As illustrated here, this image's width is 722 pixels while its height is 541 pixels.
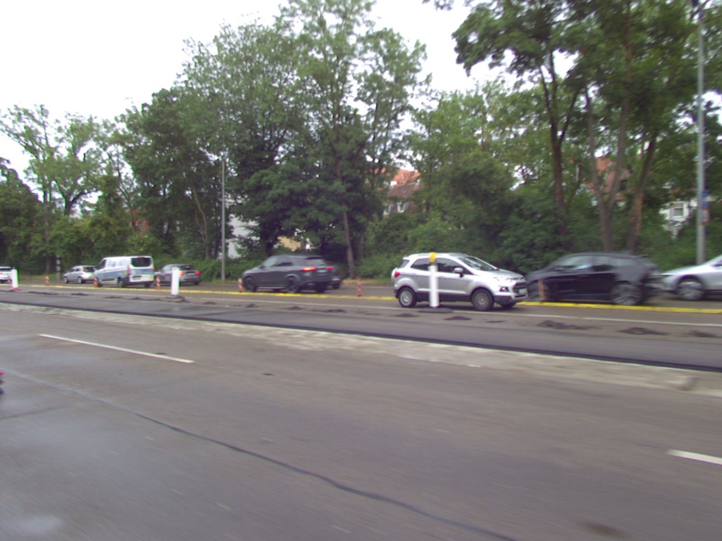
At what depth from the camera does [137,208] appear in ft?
153

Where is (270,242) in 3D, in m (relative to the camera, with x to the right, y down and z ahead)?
(-6.20, -1.88, 38.50)

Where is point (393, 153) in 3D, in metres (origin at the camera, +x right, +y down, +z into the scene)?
(1.93, -6.86, 33.64)

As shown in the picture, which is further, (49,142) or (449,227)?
(49,142)

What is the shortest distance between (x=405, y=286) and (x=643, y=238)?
12808 millimetres

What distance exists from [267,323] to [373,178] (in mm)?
21653

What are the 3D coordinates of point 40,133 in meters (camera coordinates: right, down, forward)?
(-31.42, -13.04, 54.21)

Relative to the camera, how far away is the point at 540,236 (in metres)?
24.6

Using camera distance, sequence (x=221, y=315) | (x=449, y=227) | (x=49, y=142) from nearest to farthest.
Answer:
(x=221, y=315), (x=449, y=227), (x=49, y=142)

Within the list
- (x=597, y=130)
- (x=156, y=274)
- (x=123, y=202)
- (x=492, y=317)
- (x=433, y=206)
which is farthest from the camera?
(x=123, y=202)

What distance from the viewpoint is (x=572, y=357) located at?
28.1 ft

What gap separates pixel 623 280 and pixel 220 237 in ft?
101

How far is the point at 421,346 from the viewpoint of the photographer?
10175 millimetres

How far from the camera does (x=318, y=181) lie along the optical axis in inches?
1314

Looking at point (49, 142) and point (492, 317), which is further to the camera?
point (49, 142)

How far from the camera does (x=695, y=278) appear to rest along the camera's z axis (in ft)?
57.8

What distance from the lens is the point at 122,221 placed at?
5121cm

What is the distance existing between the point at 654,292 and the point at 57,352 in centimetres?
1464

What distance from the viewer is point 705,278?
57.3 feet

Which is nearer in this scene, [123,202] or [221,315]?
[221,315]

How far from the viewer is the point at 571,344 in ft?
31.4

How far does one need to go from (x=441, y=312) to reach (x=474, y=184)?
41.9 ft

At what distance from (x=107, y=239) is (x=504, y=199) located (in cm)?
3687
